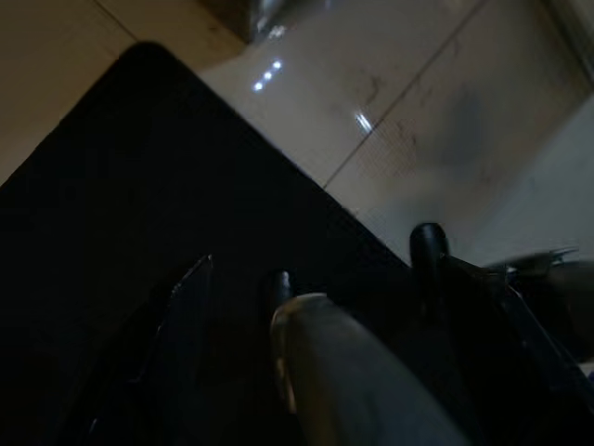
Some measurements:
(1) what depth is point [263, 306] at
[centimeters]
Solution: ~60.4cm.
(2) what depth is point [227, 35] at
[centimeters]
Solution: ~60.7cm.
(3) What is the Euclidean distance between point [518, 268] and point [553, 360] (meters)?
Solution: ~0.383m.
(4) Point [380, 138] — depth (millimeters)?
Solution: ~665mm.
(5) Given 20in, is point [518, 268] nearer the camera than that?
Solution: Yes.
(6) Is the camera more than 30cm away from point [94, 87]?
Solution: Yes.
